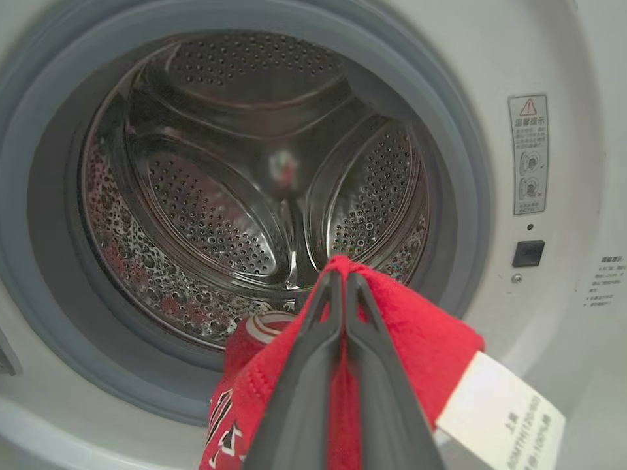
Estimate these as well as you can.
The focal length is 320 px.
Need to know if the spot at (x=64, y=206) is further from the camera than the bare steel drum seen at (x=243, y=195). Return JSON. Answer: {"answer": false}
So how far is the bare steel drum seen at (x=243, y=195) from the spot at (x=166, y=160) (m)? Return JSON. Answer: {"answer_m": 0.128}
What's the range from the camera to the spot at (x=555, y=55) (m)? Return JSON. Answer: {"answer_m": 0.171}
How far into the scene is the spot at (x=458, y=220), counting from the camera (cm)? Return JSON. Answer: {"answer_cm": 21.3}
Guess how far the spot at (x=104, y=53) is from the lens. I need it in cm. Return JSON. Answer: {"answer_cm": 17.1}
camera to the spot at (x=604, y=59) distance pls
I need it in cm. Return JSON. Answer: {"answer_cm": 16.3}
